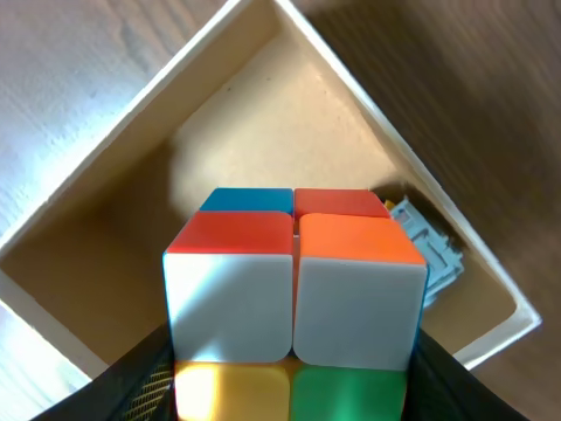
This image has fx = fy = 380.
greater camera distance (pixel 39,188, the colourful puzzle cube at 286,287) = pixel 39,188
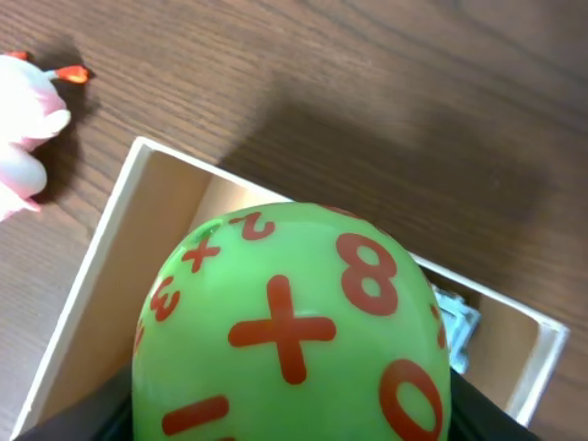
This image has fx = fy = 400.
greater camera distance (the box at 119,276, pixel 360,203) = pixel 360,203
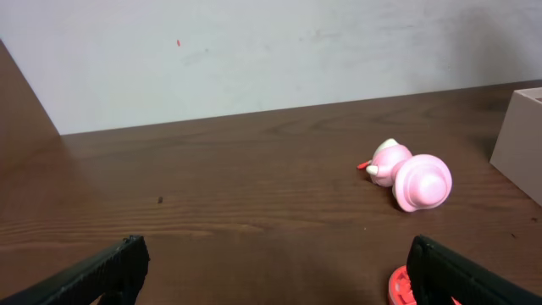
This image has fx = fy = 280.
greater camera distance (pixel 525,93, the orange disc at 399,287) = pixel 525,93
